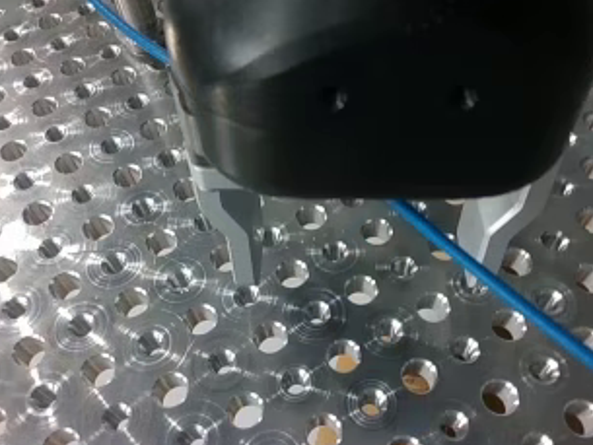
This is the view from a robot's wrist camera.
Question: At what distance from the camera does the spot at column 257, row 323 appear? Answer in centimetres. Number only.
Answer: 16.1

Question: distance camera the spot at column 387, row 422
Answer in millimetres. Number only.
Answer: 144

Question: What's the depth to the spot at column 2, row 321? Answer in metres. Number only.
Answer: 0.165

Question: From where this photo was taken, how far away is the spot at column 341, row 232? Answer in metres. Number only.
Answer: 0.175

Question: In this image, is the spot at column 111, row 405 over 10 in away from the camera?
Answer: Nope

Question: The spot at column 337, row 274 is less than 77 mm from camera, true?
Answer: Nope

